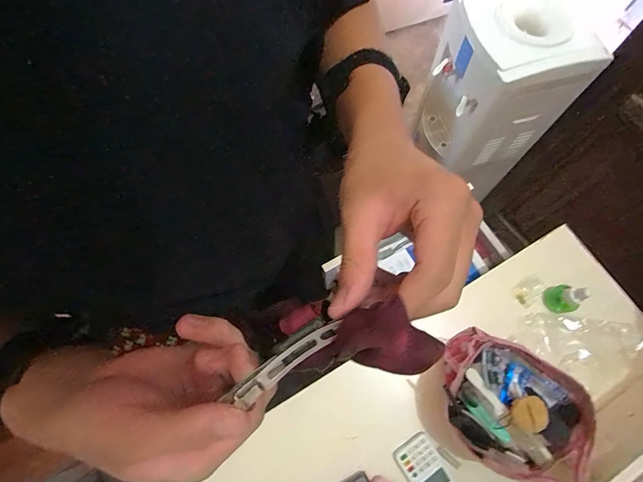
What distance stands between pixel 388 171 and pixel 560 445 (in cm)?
44.6

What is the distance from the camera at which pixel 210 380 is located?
0.225m

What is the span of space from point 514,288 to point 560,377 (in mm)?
164

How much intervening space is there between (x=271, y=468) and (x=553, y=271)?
1.801 feet

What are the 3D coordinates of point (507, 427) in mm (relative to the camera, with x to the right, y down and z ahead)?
(237, 237, 420)

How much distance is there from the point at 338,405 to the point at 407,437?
0.368 feet

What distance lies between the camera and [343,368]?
1.827 feet

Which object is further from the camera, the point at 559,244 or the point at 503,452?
the point at 559,244

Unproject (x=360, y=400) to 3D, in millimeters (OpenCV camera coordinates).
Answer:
(63, 251, 531)

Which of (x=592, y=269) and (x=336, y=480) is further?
(x=592, y=269)

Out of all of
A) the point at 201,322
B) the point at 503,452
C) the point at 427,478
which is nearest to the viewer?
the point at 201,322

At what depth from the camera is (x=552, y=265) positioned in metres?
0.554

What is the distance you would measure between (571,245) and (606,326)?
142 millimetres

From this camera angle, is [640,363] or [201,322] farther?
[640,363]

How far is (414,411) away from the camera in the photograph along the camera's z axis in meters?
0.509

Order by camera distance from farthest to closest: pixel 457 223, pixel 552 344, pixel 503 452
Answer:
pixel 552 344 → pixel 503 452 → pixel 457 223

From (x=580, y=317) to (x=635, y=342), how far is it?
0.089m

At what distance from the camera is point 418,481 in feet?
1.541

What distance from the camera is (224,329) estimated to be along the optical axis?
210mm

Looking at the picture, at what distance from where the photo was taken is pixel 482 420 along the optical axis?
0.432 metres

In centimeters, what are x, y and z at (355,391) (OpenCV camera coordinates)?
(5.6, 23.9, 53.7)

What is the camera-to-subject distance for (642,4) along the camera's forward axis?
1.684 metres

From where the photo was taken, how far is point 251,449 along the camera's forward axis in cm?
53.4
